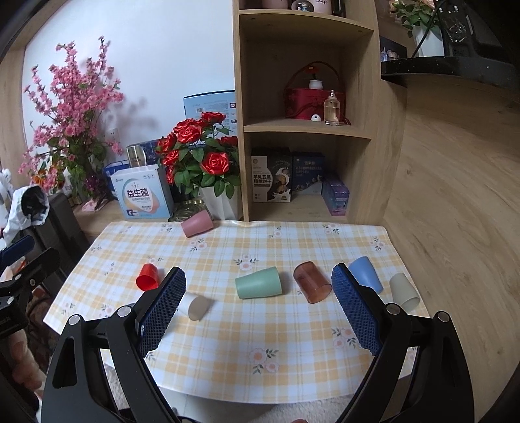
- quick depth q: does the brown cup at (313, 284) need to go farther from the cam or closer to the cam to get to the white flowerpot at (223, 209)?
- farther
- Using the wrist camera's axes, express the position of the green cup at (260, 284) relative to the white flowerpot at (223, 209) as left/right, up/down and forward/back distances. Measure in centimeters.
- 13.1 cm right; 18.4 cm down; 27.1 cm back
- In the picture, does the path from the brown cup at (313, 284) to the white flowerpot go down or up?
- up
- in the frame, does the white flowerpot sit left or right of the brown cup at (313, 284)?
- left
